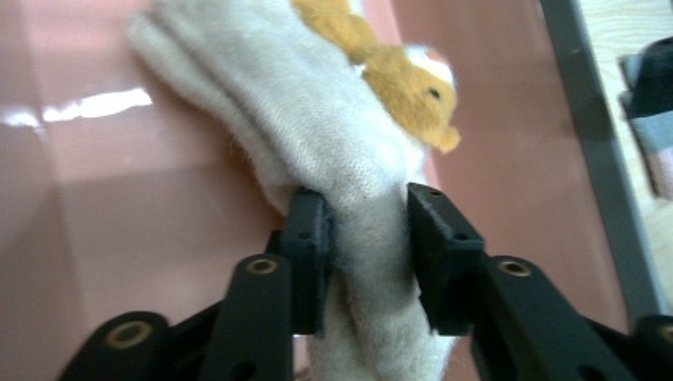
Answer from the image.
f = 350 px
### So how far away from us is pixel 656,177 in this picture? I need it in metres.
0.345 metres, roughly.

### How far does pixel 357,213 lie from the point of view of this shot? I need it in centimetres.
Estimated at 8.7 centimetres.

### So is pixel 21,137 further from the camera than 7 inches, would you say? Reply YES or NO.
NO.

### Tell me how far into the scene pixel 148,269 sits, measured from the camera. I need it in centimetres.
Close to 12.9 centimetres.

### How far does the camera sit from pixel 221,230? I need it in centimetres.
Depth: 14.4 centimetres.

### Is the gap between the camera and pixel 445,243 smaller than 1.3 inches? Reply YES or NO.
NO.

